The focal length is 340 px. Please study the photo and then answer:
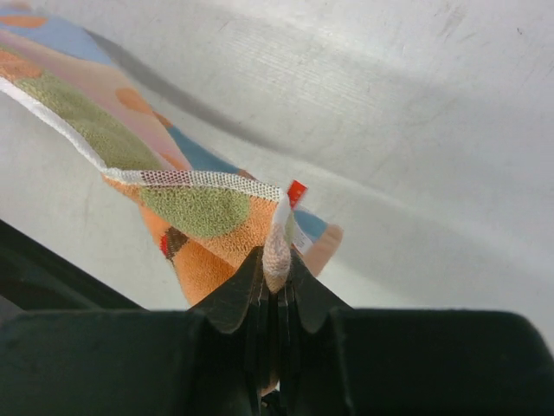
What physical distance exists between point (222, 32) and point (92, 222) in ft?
1.01

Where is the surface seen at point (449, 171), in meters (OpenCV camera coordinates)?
(0.164, -0.033, 0.318)

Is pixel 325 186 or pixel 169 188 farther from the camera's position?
pixel 325 186

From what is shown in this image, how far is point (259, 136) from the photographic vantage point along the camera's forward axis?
368 millimetres

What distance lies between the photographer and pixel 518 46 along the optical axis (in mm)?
281

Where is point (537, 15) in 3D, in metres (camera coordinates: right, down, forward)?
(0.212, -0.155, 0.273)

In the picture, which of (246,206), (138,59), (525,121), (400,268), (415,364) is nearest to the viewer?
(415,364)

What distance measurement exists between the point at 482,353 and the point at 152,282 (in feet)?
1.56

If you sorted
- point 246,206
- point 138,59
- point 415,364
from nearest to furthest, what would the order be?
1. point 415,364
2. point 246,206
3. point 138,59

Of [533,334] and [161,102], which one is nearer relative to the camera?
[533,334]

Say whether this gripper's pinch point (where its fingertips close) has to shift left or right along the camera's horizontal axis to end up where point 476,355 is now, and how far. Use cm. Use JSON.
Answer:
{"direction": "right", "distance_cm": 2.1}

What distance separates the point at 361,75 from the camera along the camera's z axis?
0.32m

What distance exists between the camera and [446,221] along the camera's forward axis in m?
0.33

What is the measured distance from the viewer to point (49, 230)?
1.643 ft

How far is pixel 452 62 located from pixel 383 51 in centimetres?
6.1

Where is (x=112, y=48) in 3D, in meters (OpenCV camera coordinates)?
(-0.194, -0.188, 0.401)

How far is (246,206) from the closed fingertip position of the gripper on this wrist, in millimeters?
21

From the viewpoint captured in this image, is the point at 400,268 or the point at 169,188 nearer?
the point at 169,188

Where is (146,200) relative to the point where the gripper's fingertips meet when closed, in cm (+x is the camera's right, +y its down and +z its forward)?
(-5.8, -2.2, 1.3)

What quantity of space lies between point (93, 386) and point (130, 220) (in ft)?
1.50

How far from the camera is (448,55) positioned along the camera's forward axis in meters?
0.30

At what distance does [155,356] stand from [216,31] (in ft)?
1.27

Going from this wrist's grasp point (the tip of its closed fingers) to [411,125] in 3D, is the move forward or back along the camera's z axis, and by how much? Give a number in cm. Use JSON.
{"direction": "forward", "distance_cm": 17.0}

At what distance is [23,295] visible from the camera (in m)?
0.55

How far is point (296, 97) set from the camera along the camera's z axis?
34.7 centimetres

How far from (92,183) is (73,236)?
0.09 metres

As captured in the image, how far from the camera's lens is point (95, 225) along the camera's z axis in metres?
0.47
